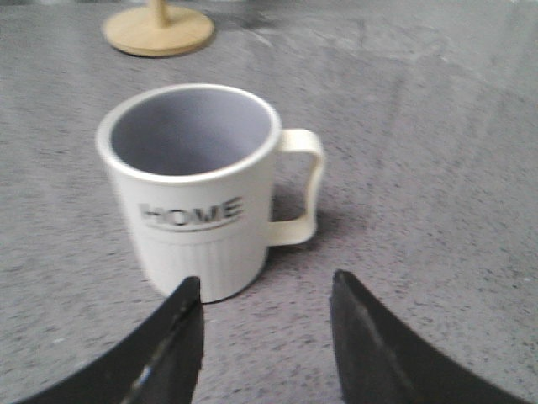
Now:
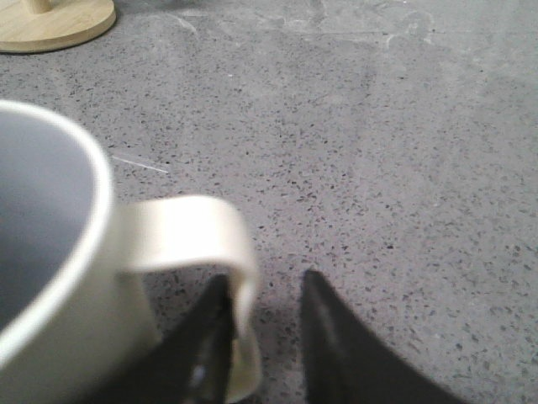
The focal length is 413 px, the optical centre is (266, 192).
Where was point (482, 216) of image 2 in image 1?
[459, 174]
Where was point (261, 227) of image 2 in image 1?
hidden
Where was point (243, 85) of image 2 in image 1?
[306, 86]
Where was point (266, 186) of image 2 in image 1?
hidden
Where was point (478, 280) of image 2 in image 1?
[448, 206]
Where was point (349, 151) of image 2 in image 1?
[377, 131]
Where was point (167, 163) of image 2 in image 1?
hidden
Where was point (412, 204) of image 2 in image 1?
[414, 165]
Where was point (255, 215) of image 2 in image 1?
hidden
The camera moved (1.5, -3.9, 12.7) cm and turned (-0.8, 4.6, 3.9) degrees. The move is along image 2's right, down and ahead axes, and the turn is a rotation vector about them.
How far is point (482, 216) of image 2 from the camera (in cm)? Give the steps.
Match in image 1: (459, 174)
Lens distortion: small
Corrected for the turn = (459, 174) rotated by (0.8, -4.6, -3.9) degrees = (418, 157)
Shift in x = 418 - 482 = -64 px
Pixels from centre = 418 - 266 = 152 px
Depth = (focal length × move right - pixels from centre × move ahead) / shift = (413 × 1.5 - 152 × 12.7) / (-64) = (619.5 - 1930.4) / (-64) = -1310.9 / (-64) = 20.5 cm
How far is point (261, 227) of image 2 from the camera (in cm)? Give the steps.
Match in image 1: hidden, so can't triangulate
Depth by eye ≈ 19.6 cm
